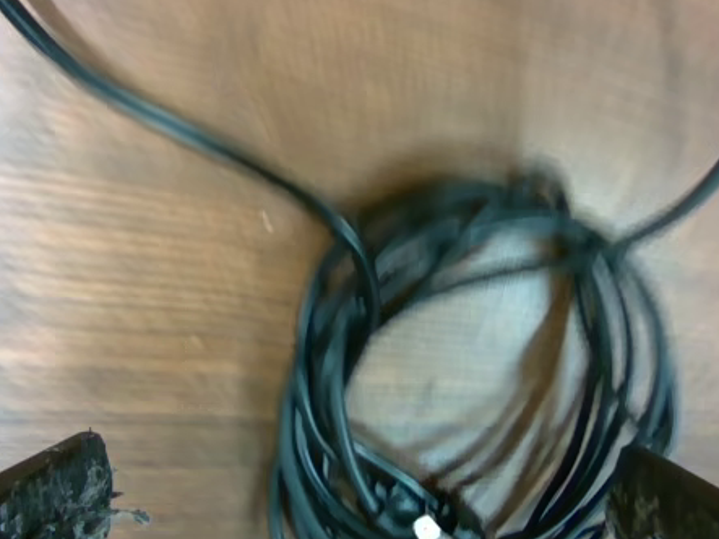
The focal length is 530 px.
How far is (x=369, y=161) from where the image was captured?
129mm

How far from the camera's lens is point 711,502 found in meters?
0.07

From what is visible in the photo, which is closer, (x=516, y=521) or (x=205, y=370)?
(x=205, y=370)

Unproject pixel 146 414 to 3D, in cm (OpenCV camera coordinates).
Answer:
(-5.0, 3.5, 12.5)

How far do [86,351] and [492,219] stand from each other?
0.337 ft

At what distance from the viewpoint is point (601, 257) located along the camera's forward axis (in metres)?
0.16

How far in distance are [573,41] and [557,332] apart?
84 millimetres

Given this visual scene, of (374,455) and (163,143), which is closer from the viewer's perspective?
(163,143)

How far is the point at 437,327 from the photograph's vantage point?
5.79 inches

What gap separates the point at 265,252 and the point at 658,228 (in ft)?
0.41

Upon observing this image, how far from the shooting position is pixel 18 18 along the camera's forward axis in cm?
9.9

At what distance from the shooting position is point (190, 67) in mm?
111

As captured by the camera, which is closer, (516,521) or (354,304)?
(354,304)

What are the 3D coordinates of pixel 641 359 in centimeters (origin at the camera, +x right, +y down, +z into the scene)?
(9.7, 3.1, 17.9)

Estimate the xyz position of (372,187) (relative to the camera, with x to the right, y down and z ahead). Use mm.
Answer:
(3, -20, 131)

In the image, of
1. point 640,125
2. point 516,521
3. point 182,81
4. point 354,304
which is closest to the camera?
point 182,81

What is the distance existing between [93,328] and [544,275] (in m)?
0.12

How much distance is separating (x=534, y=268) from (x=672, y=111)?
6.5 centimetres

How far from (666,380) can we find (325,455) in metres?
0.12

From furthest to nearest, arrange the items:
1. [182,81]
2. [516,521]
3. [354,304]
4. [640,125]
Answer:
[516,521] → [640,125] → [354,304] → [182,81]

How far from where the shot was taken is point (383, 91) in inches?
4.96

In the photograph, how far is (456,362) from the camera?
152 mm

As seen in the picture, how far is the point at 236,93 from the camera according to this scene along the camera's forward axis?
0.377 ft
